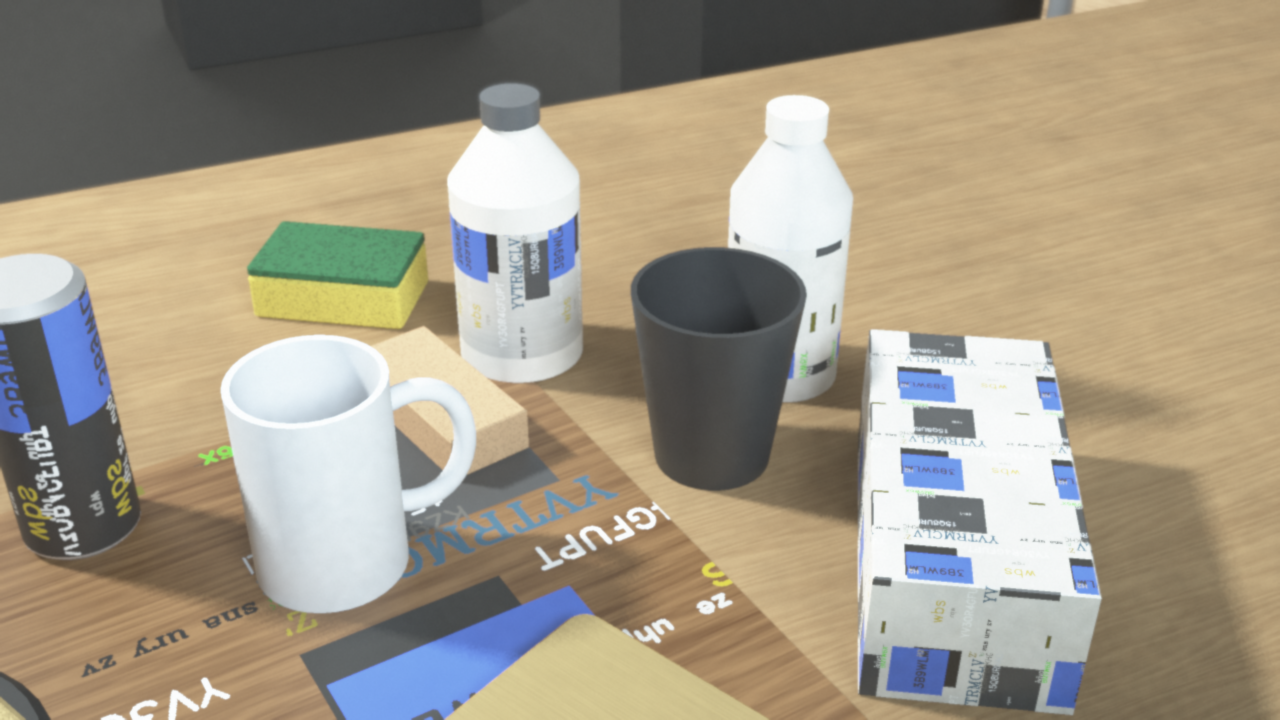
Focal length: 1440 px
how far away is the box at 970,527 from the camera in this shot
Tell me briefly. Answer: 581 mm.
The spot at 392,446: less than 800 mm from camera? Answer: yes
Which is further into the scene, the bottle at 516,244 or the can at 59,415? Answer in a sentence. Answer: The bottle is further away.
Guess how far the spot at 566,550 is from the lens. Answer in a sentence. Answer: The depth is 663 mm.
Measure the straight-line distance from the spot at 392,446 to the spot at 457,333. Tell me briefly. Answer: 211 mm
